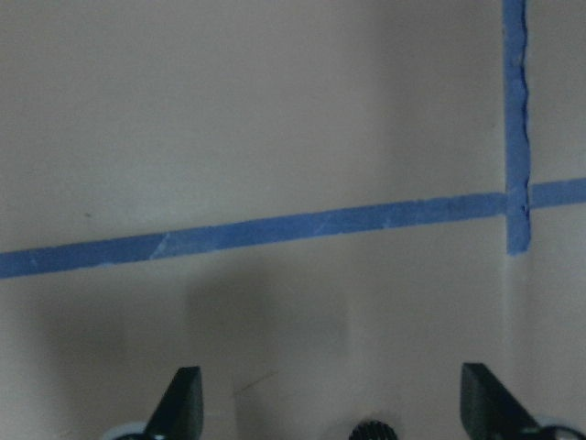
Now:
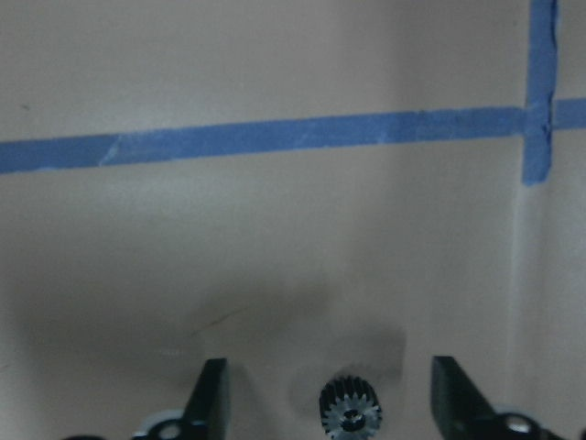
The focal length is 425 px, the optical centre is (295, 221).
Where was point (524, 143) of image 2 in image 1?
[506, 221]
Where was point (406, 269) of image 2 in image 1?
[413, 331]
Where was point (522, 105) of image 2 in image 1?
[503, 191]
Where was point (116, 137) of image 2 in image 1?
[164, 235]
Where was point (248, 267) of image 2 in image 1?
[278, 336]
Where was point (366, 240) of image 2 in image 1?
[378, 308]
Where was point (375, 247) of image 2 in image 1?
[386, 314]
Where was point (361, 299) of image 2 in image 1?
[376, 358]
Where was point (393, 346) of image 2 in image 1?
[406, 397]
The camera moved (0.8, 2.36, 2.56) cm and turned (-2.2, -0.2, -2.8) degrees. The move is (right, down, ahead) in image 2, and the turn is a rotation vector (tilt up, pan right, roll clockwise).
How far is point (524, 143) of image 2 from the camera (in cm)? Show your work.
In image 1: (506, 221)
Lens distortion: small
Without the rotation = (506, 221) rotated by (2.2, 0.2, 2.8) degrees = (508, 215)
Shift in y = 215 - 143 = 72 px
Pixels from centre = 215 - 221 = -6 px
Depth = (focal length * move down - pixels from centre * move ahead) / shift = (425 * 2.36 - (-6) * 2.56) / 72 = (1003 - (-15.36)) / 72 = 1018.36 / 72 = 14.1 cm
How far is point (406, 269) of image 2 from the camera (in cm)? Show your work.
In image 1: (413, 331)
Lens distortion: small
Without the rotation = (413, 331) rotated by (2.2, 0.2, 2.8) degrees = (408, 319)
Shift in y = 319 - 269 = 50 px
Pixels from centre = 319 - 221 = 98 px
Depth = (focal length * move down - pixels from centre * move ahead) / shift = (425 * 2.36 - 98 * 2.56) / 50 = (1003 - 250.88) / 50 = 752.12 / 50 = 15.0 cm
